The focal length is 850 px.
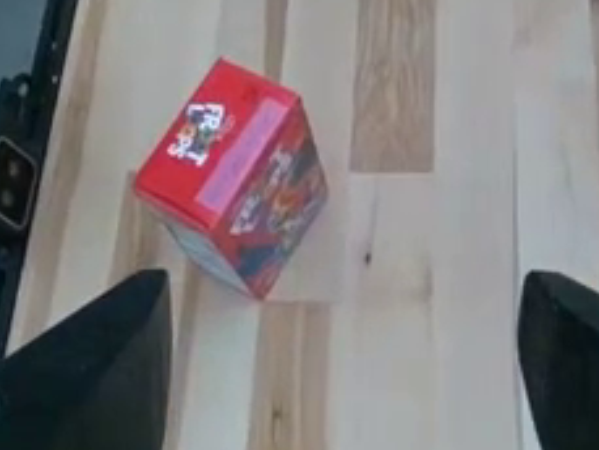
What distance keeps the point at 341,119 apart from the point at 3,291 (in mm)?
218

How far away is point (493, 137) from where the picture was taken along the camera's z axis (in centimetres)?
47.1

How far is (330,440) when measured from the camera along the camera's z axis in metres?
0.427

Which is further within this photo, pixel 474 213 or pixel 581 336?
pixel 474 213

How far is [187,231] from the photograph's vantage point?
0.371 metres

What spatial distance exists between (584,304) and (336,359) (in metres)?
0.351

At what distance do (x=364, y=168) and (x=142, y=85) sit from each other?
0.496 ft

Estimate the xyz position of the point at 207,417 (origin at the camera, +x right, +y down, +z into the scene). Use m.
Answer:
(-0.047, 0.098, 0.441)

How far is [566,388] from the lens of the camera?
95 mm

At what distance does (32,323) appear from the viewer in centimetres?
47.5

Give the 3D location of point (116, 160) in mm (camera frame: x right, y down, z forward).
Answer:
(-110, -39, 505)

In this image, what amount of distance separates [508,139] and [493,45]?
0.061m

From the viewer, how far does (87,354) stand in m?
0.080

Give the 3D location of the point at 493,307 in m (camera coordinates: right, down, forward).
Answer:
(0.098, 0.041, 0.438)

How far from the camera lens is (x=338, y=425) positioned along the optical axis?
0.429 meters

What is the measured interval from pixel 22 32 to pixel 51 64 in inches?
45.05

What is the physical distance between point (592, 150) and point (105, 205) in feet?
0.900

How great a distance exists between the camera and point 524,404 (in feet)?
1.375

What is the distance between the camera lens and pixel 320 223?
0.469 m

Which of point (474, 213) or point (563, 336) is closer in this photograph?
point (563, 336)
